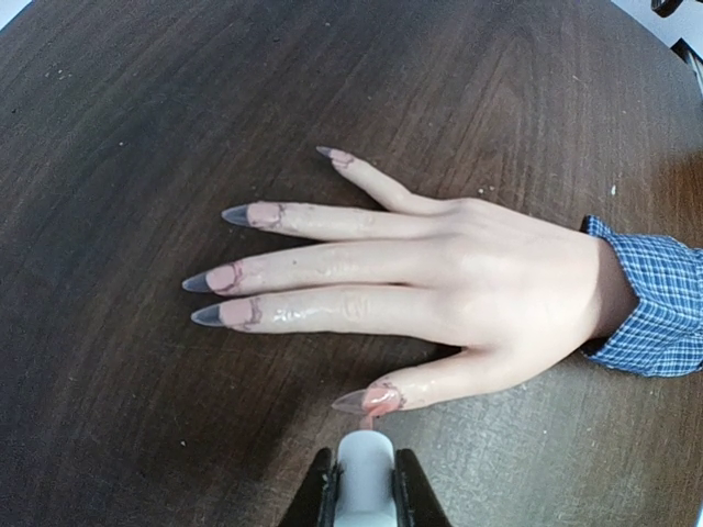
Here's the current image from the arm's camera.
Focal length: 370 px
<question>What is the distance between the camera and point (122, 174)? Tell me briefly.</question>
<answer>Roughly 15.7 cm from the viewpoint.</answer>
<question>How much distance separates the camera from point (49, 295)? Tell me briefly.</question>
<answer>Close to 13.5 cm.</answer>
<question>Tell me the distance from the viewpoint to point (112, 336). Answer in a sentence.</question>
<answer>That's 13.8 cm.</answer>
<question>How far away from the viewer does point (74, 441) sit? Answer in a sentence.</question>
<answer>It's roughly 12.1 cm from the lens.</answer>
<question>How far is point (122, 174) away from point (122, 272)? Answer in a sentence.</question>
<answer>My estimate is 5.3 cm.</answer>
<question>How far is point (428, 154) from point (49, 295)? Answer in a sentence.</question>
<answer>The distance is about 20.8 cm.</answer>
